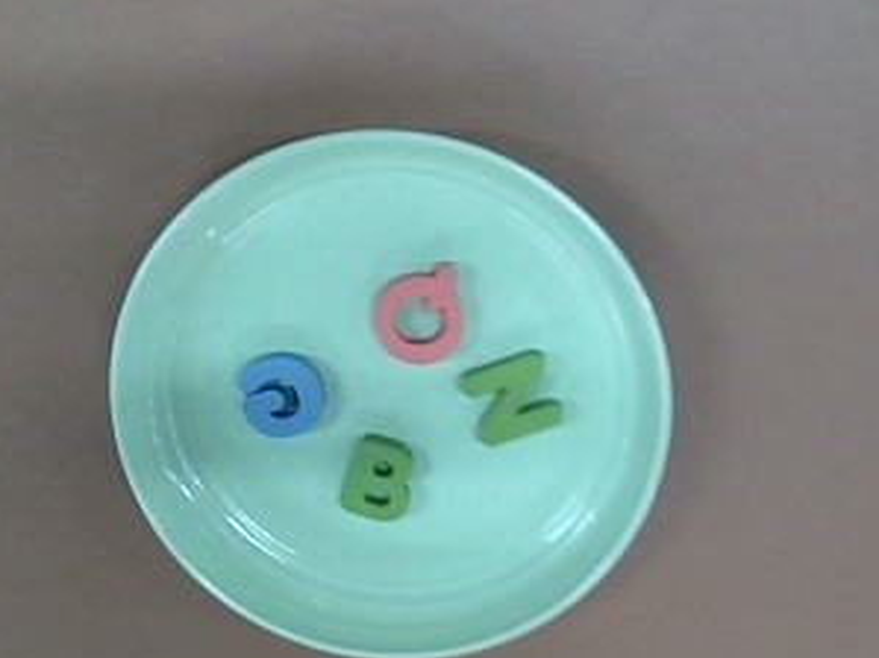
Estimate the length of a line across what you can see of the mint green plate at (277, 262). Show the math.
True size ≈ 19.6 cm
Opposite edges: (113, 396), (668, 396)
Size in pixels = 668 - 113 = 555 px
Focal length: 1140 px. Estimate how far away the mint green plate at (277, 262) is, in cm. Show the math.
Depth = focal length × true size / size in pixels = 1140 × 19.6 / 555 = 40.3 cm
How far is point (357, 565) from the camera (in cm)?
44.7
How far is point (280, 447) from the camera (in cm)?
43.2
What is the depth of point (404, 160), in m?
0.385
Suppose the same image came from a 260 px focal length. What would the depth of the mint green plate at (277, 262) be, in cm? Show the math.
Depth = focal length × true size / size in pixels = 260 × 19.6 / 555 = 9.2 cm
